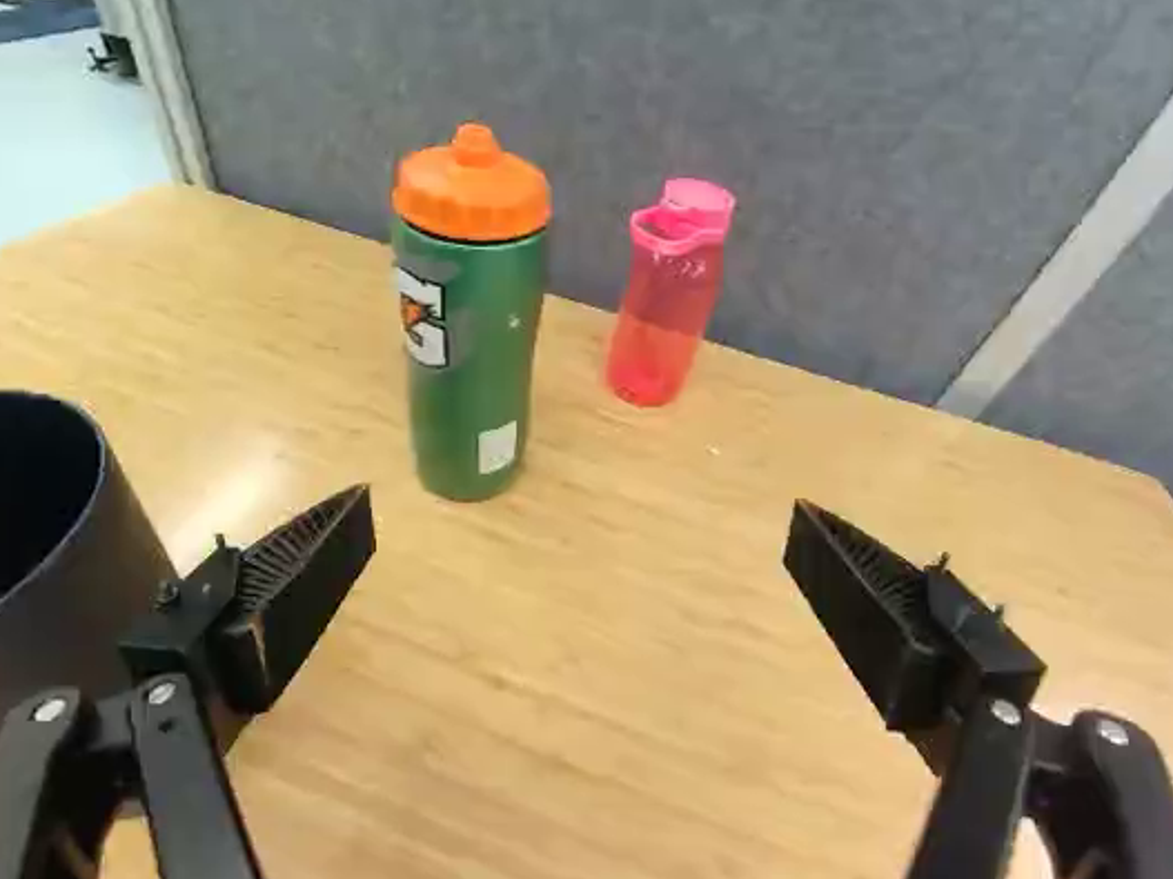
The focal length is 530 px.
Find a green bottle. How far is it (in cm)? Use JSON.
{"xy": [475, 332], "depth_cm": 25.9}
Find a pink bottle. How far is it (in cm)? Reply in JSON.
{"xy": [668, 297], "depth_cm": 37.0}
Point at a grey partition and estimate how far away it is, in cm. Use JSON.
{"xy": [604, 32], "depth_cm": 42.0}
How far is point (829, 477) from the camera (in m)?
0.419
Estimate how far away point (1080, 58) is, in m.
0.347
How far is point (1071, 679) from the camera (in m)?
0.321
